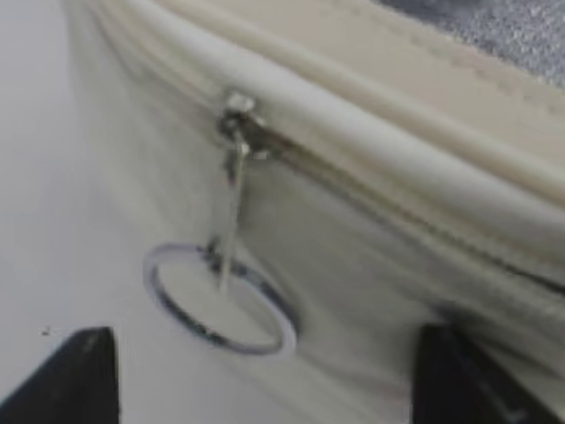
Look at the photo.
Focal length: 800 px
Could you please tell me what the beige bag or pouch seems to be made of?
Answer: It seems to be made of fabric.
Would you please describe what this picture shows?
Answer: The picture shows a close-up of a beige fabric item with a zipper whose pull has a ring attached, with dark, blurry gripper tips at the bottom edge.
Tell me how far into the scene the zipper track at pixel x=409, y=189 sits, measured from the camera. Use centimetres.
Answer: The depth is 10.0 centimeters.
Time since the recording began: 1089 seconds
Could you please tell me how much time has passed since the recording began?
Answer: 1089 seconds have passed since the recording began.
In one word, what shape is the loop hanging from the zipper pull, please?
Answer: Round
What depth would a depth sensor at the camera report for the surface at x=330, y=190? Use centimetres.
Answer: Approximately 10.7 centimeters.
